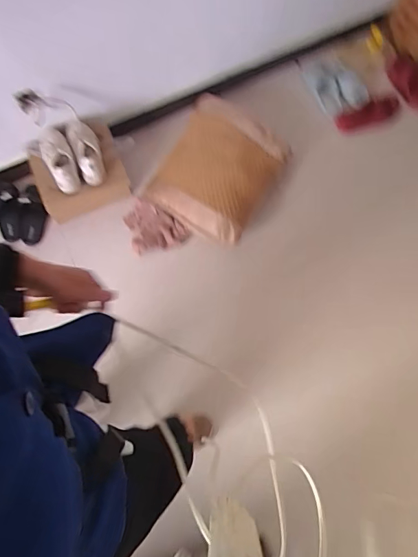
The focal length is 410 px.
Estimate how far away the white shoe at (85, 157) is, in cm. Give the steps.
Edge pixels: (75, 119), (101, 184)
True size parallel to the image plane ≈ 25.2 cm
Size in pixels = √((101 − 75)² + (184 − 119)²) = 70 px
Distance from the camera = focal length × true size / size in pixels = 410 × 25.2 / 70 = 147.6 cm
